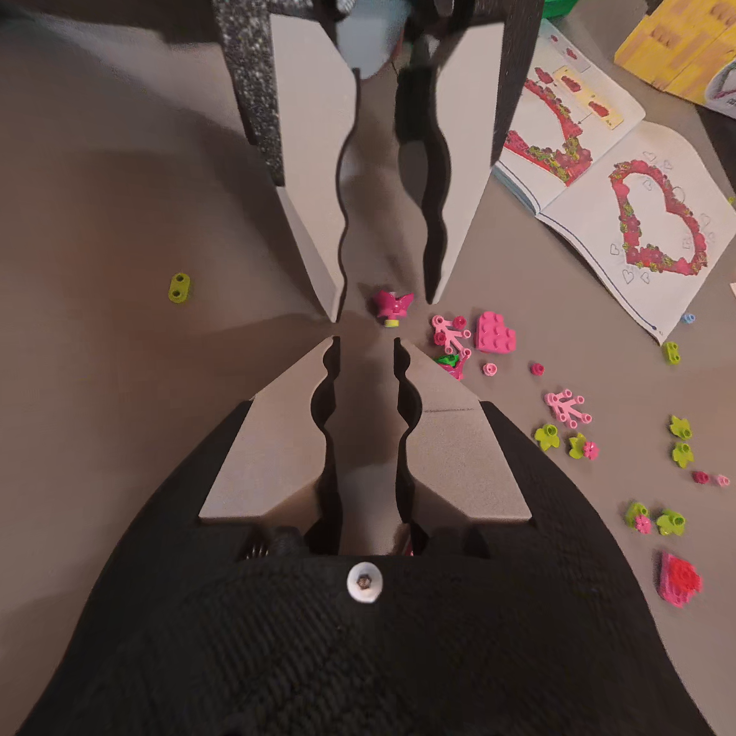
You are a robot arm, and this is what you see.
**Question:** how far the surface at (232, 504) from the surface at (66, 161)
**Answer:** 0.201 metres

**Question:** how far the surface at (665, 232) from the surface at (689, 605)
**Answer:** 0.250 metres

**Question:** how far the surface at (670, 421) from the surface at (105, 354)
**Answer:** 0.322 metres

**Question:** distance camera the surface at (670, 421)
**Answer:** 0.200 metres

